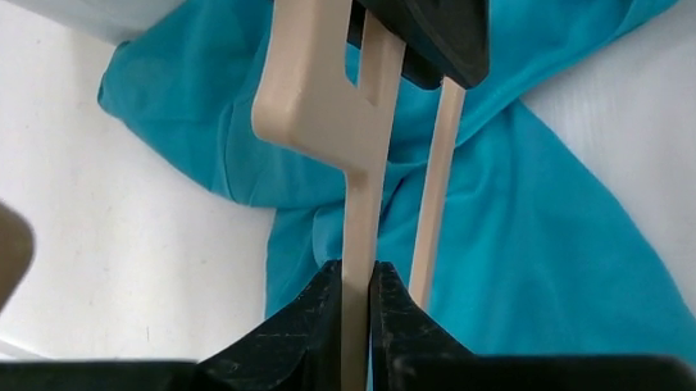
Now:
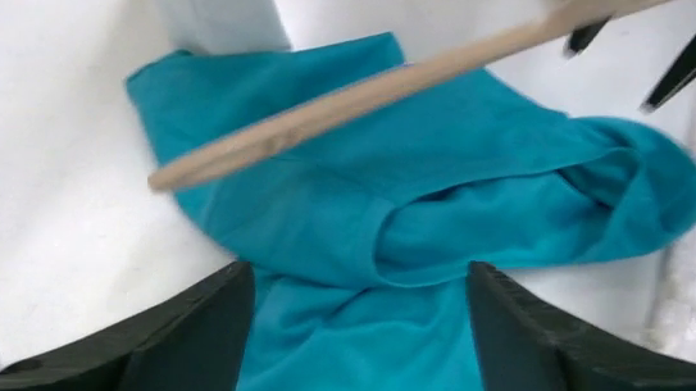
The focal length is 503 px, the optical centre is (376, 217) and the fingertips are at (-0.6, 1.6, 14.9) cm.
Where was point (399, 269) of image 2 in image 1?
[420, 146]
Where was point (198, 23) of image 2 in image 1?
[101, 9]
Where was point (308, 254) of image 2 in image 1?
[322, 175]
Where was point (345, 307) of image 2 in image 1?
[389, 207]
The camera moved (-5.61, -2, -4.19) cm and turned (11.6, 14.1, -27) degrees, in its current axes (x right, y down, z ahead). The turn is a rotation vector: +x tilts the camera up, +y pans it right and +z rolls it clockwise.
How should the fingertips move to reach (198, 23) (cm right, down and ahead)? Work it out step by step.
Same point in image 1: (101, 9)
Lens distortion: small
Without the rotation = (101, 9) rotated by (-11.6, -14.1, 27) degrees = (71, -38)
Disparity in x = 71 - 198 = -127 px
Pixels from centre = 71 - 376 = -305 px
Depth = (focal length * move right - pixels from centre * move ahead) / disparity = (503 * (-5.61) - (-305) * (-4.19)) / (-127) = (-2821.83 - 1277.95) / (-127) = -4099.78 / (-127) = 32.3 cm
Right of the camera: about -11.6 cm
Down from the camera: about -12.6 cm
From the fingertips = (right, down, depth) - fingertips = (-11.6, -12.6, 32.3) - (-0.6, 1.6, 14.9) = (-11.0, -14.2, 17.4) cm
Would the fingertips close on that exact spot? no
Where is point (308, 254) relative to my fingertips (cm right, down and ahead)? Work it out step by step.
Same point in image 1: (322, 175)
Lens distortion: small
Without the rotation = (322, 175) rotated by (-11.6, -14.1, 27) degrees = (198, 223)
Disparity in x = 198 - 308 = -110 px
Pixels from centre = 198 - 376 = -178 px
Depth = (focal length * move right - pixels from centre * move ahead) / disparity = (503 * (-5.61) - (-178) * (-4.19)) / (-110) = (-2821.83 - 745.82) / (-110) = -3567.65 / (-110) = 32.4 cm
Right of the camera = (x - centre x) * depth / focal length = (308 - 376) * 32.4 / 503 = -4.4 cm
Down from the camera = (y - centre y) * depth / focal length = (254 - 217) * 32.4 / 503 = 2.4 cm
From the fingertips = (right, down, depth) - fingertips = (-4.4, 2.4, 32.4) - (-0.6, 1.6, 14.9) = (-3.8, 0.8, 17.5) cm
Would the fingertips close on that exact spot? no
